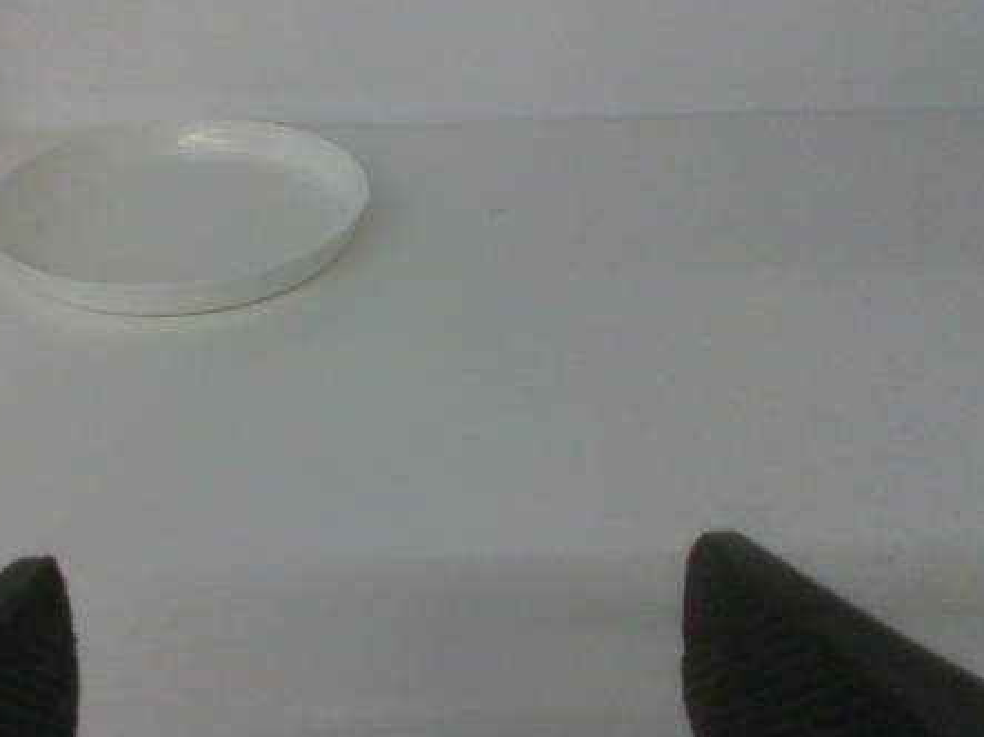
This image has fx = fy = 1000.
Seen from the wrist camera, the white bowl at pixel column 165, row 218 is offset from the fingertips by 100 millimetres left.
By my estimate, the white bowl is 516 millimetres from the camera.
